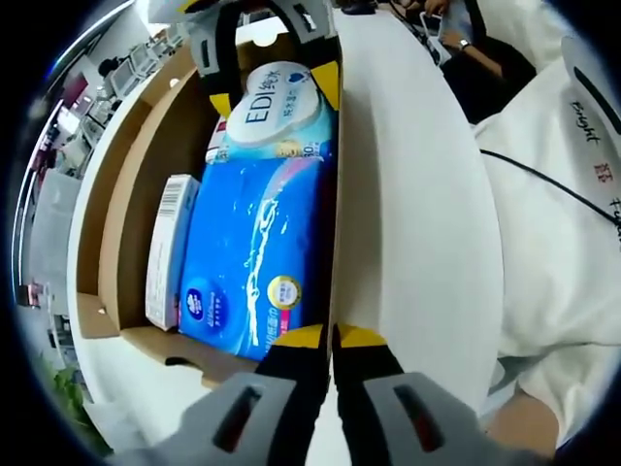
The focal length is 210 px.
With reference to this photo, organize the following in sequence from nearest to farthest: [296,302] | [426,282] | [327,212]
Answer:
[296,302] → [327,212] → [426,282]

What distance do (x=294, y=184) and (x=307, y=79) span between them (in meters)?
0.105

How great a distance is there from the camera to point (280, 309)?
10.6cm

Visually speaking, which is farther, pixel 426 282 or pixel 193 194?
pixel 426 282

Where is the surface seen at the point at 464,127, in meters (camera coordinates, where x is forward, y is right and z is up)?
(0.184, 0.175, 0.135)

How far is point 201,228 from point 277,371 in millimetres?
105

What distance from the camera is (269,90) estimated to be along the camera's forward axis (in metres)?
0.136

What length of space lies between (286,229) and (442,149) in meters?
0.186

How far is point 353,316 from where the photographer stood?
0.156 m

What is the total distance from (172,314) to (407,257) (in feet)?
0.632

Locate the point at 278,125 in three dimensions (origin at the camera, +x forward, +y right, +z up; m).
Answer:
(0.129, -0.032, 0.078)

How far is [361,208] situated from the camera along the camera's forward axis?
0.574ft

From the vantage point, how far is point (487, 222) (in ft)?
0.519

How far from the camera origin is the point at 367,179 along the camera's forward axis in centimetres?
18.0

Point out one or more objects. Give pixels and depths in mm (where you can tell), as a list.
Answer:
- box (136,193)
- white table (417,243): 163 mm

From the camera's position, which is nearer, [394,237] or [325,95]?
[325,95]

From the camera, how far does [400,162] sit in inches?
7.11

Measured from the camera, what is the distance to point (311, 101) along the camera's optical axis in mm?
132
